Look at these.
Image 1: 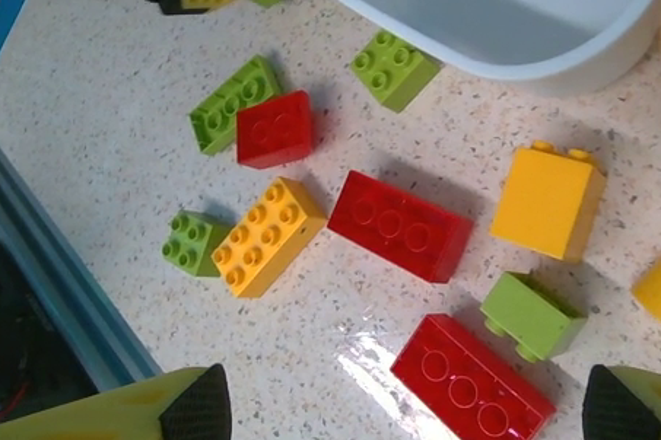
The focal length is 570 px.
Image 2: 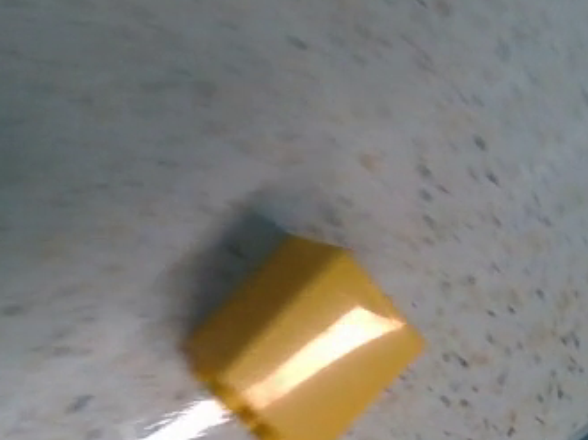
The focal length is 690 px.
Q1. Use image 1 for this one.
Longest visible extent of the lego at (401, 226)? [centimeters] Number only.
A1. 6.6

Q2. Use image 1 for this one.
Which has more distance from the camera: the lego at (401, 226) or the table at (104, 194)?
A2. table

